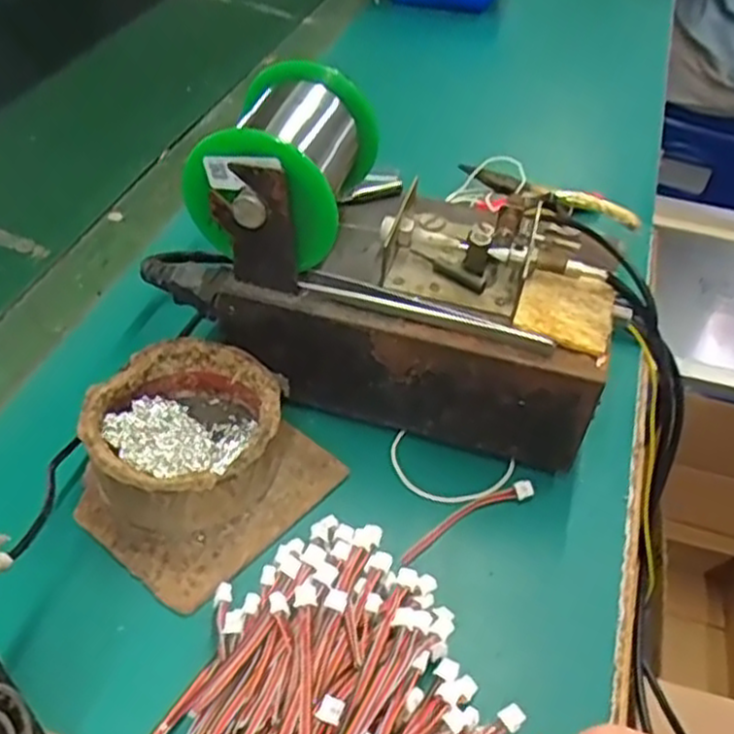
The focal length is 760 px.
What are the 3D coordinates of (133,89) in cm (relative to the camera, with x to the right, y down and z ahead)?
(-18.6, -22.0, 60.2)

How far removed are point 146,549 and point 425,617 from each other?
123 millimetres

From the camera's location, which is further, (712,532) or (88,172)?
(712,532)

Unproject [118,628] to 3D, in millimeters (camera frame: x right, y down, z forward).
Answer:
(-100, 105, 304)

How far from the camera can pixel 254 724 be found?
26.4 cm

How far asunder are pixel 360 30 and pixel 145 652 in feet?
2.53

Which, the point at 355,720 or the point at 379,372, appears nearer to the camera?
the point at 355,720

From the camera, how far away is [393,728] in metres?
0.28

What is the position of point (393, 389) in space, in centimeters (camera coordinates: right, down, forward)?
(1.3, 1.1, 36.1)

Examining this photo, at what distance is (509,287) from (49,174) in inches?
13.42

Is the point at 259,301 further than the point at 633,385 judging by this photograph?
No

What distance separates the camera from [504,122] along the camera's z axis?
2.816 feet

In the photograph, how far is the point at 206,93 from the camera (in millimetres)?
615

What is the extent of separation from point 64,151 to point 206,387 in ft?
0.86

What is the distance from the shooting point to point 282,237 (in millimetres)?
326

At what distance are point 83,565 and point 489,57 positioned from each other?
697 mm

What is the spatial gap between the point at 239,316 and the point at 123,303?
11.2 centimetres

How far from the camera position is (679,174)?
159.4 cm

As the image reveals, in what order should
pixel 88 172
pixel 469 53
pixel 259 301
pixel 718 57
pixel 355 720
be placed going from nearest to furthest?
pixel 355 720, pixel 259 301, pixel 88 172, pixel 469 53, pixel 718 57

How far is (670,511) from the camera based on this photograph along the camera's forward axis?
1.13 m

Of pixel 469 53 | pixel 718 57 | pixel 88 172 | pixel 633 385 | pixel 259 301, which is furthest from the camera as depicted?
pixel 718 57

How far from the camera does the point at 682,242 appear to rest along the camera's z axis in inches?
48.08

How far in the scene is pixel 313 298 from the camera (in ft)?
1.14
